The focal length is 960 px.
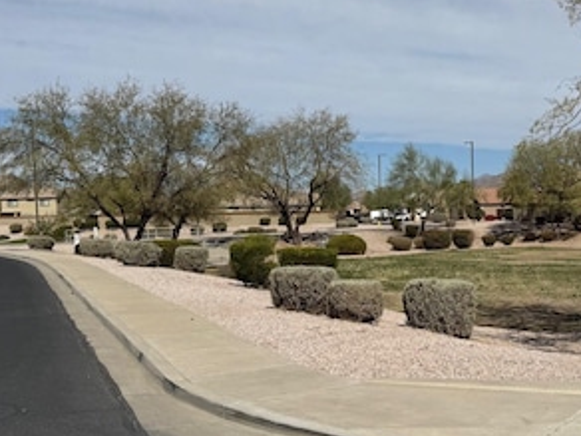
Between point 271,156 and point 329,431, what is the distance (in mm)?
53327

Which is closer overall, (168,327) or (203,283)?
(168,327)

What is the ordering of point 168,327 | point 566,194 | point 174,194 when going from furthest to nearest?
1. point 566,194
2. point 174,194
3. point 168,327

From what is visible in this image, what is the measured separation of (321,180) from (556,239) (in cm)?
2221

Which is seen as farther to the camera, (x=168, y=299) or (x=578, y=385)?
(x=168, y=299)

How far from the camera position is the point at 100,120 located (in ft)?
174

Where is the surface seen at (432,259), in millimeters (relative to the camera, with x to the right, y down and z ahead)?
(7929, 2336, 53203)

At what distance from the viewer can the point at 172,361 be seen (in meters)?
12.0

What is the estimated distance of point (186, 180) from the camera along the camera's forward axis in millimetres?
54277

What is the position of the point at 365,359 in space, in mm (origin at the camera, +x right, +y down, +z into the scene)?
(901, 1705, 11569)

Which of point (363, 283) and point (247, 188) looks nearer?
point (363, 283)

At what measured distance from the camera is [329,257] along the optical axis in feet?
89.9

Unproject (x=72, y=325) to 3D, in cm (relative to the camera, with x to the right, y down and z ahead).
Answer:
(-380, 190, 1757)

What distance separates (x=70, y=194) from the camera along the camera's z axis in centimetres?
5618

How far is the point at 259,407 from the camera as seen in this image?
894 centimetres

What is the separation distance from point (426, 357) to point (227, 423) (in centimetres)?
361

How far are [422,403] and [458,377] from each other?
1454 millimetres

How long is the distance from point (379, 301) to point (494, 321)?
6.11 metres

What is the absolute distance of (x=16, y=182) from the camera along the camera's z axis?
5785 centimetres

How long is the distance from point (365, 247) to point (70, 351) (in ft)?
146

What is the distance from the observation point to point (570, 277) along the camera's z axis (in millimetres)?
37167

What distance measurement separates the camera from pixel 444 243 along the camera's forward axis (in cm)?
6782

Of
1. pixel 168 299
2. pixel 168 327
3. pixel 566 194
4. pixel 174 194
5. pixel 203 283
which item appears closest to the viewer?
pixel 168 327
